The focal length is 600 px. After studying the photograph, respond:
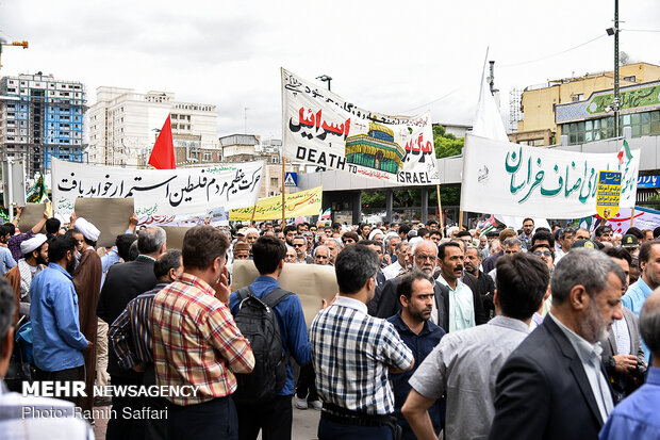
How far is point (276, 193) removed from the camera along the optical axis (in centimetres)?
7812

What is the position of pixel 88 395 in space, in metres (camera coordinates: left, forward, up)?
(2.22, 5.51, -1.62)

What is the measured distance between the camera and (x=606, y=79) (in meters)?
58.6

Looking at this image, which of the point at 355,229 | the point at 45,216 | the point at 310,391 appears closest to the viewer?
the point at 310,391

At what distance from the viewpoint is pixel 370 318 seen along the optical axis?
3.35 meters

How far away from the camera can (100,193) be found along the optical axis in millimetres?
10938

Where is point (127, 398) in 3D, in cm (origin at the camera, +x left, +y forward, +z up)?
(150, 441, -132)

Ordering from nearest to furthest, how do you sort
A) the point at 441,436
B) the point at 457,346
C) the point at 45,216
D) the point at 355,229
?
the point at 457,346, the point at 441,436, the point at 45,216, the point at 355,229

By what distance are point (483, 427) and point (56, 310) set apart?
361cm

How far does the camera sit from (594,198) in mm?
11742

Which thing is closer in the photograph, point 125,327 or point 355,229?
point 125,327

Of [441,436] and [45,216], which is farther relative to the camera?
[45,216]

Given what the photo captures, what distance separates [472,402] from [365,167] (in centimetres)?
909

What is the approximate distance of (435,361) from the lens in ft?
9.11

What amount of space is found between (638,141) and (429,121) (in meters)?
13.2

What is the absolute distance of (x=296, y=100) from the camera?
10.7 meters

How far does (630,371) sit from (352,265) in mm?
1573

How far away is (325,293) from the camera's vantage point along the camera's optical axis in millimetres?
4812

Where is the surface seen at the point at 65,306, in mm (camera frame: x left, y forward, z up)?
(2127, 4809, -693)

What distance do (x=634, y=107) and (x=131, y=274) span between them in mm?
47003

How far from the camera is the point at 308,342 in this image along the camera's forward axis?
3.89 metres

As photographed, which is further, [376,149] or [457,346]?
[376,149]

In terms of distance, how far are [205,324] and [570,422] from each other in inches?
73.6
